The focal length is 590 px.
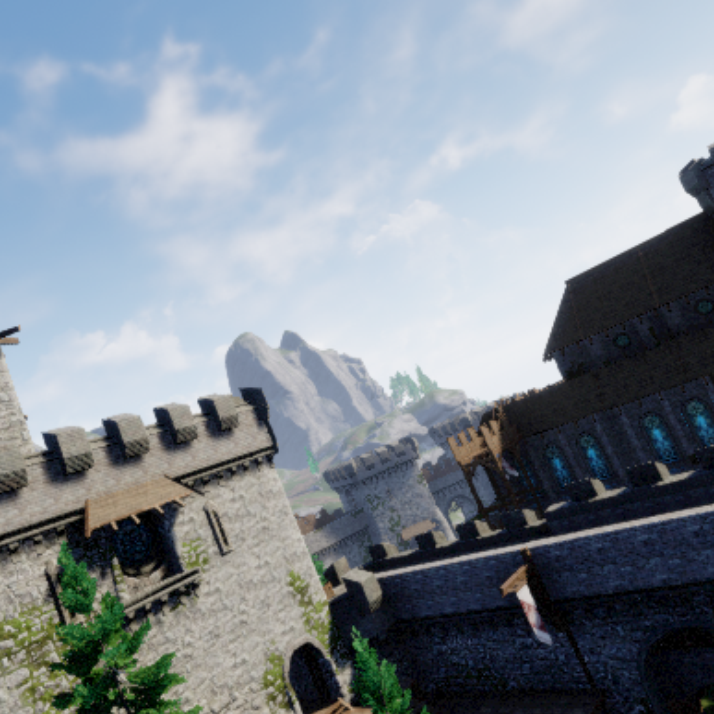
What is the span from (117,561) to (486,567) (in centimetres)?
1804

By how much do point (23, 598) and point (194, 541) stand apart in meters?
8.41

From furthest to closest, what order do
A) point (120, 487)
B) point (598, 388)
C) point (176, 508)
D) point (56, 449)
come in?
point (598, 388) > point (176, 508) > point (120, 487) > point (56, 449)

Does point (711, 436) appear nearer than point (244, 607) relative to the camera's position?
No

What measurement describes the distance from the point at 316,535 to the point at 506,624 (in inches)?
1987

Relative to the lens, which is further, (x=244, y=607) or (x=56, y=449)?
(x=244, y=607)

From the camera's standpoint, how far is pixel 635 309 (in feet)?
171

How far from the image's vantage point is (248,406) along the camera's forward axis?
33.2m

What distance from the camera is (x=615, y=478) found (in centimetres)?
5128

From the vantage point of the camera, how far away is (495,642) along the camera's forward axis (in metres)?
31.1

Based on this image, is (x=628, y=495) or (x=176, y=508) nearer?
(x=176, y=508)

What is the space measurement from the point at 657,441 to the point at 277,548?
33.0 meters

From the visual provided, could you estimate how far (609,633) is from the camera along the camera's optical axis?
2798 centimetres

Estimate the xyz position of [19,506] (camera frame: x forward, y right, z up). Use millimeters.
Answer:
(21583, -13564, -6046)

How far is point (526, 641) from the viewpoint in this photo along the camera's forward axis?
30.2m

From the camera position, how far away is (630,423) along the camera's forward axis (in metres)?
50.1

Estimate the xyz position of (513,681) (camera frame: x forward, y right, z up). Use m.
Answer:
(30.77, 7.80, -16.75)

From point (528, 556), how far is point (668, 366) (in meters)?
26.6

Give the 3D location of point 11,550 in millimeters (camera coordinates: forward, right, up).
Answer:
(20886, -13503, -7629)

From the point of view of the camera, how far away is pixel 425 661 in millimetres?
33651

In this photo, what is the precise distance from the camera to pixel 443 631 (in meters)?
32.6

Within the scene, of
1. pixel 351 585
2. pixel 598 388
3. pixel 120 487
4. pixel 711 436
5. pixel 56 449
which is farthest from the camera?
pixel 598 388

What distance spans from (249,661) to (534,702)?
13819 mm
